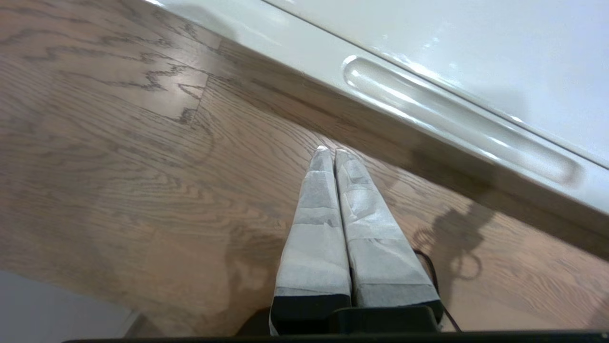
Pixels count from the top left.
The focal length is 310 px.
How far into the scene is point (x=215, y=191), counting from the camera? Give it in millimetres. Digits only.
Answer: 758
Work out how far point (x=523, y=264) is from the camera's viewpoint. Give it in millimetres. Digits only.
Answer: 869
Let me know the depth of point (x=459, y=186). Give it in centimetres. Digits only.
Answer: 80.4
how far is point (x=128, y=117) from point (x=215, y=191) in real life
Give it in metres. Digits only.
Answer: 0.258
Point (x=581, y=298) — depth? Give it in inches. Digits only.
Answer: 35.8
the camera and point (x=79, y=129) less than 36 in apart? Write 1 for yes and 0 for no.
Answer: 1
